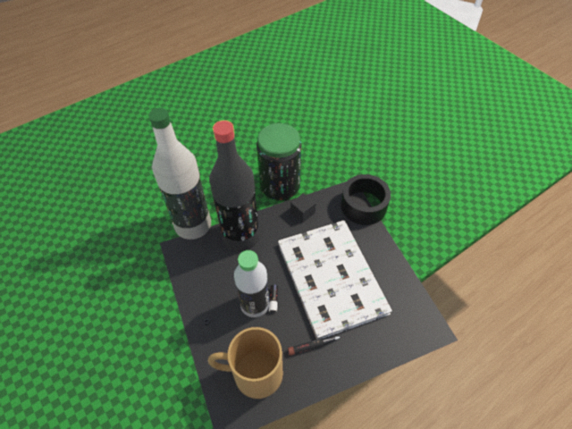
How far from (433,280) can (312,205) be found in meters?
1.127

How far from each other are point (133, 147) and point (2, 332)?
47.3 cm

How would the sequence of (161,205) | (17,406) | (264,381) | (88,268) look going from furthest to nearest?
(161,205)
(88,268)
(17,406)
(264,381)

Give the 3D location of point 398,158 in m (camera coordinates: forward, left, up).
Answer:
(1.043, -0.259, 0.129)

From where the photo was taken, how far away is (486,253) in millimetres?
1931

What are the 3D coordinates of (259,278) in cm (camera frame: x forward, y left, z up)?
(72.4, 4.2, -10.2)

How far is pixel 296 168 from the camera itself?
90.9cm

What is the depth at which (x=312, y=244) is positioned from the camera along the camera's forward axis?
2.929ft

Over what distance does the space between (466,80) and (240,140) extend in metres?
0.624

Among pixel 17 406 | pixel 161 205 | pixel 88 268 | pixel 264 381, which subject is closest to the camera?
pixel 264 381

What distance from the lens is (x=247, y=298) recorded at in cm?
75.7

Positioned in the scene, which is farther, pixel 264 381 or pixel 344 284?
pixel 344 284

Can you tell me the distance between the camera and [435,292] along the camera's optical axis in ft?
5.994

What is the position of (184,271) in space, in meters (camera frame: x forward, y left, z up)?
(0.878, 0.197, -0.110)

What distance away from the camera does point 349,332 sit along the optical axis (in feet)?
2.641

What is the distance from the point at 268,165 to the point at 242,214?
5.24 inches

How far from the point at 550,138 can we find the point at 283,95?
65.6cm

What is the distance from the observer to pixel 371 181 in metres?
0.953

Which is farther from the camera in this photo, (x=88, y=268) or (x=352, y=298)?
(x=88, y=268)

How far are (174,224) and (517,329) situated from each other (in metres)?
1.456

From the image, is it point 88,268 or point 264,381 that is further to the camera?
point 88,268

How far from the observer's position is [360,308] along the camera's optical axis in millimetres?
814

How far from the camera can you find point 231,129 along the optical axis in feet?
2.217
